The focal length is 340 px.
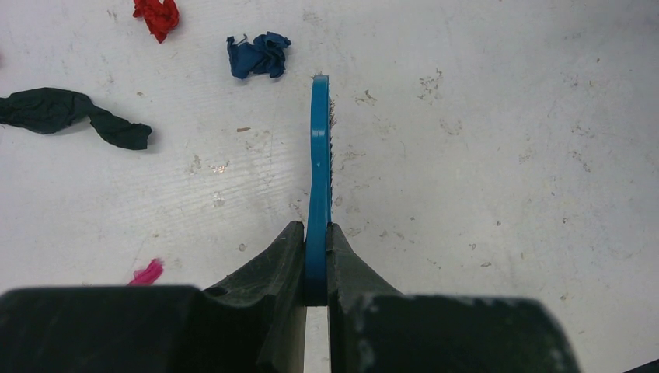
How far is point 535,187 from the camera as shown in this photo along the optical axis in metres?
0.355

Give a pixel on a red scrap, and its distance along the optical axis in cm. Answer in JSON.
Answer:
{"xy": [155, 15], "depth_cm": 28.3}

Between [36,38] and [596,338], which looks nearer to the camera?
[36,38]

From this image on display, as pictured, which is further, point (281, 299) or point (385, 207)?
point (385, 207)

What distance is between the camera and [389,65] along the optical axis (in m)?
0.339

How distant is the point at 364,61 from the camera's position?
33.5 cm

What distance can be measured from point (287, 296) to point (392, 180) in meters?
0.268

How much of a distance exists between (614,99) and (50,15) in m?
0.577

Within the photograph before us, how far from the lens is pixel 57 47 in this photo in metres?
0.296

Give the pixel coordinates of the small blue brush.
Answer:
[319,155]

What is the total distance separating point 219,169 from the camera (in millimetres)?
311

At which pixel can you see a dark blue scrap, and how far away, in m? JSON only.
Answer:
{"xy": [259, 55], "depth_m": 0.303}

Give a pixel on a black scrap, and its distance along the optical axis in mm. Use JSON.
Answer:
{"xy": [70, 117], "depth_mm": 283}

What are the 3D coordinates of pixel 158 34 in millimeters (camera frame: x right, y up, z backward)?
(-152, 140, -298)

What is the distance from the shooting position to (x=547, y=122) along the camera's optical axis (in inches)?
14.20

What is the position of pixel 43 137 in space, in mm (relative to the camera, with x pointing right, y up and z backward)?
(-250, 46, -292)

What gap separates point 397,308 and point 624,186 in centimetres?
47.0

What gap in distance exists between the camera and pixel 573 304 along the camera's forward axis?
356 millimetres

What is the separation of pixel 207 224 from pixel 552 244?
35.4 cm

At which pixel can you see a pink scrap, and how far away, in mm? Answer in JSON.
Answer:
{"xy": [146, 272], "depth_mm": 293}

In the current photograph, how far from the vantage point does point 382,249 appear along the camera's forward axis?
1.081ft

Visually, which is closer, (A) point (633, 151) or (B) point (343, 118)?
(B) point (343, 118)
